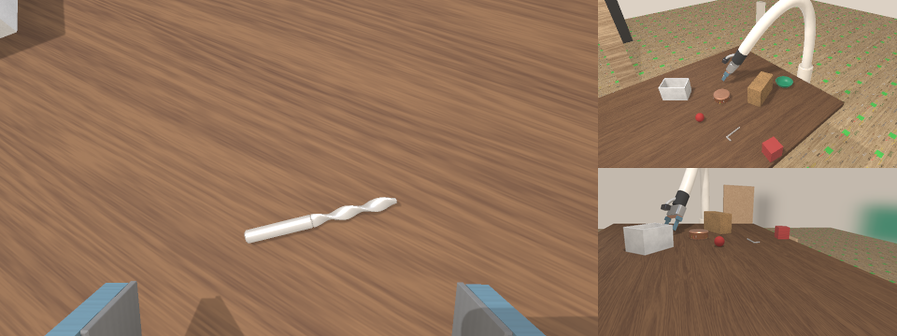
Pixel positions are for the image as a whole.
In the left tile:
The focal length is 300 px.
From the hand camera, give the drill bit's vertical offset from the gripper centerline. Tell me briefly. -> 0.017 m up in the wrist view.
Estimate the left/right move needed to align the gripper with the drill bit. Tell me briefly. -> Should be 0.006 m to the right.
Could you estimate how far the drill bit is from the camera? Tell me briefly. -> Its depth is about 0.106 m.
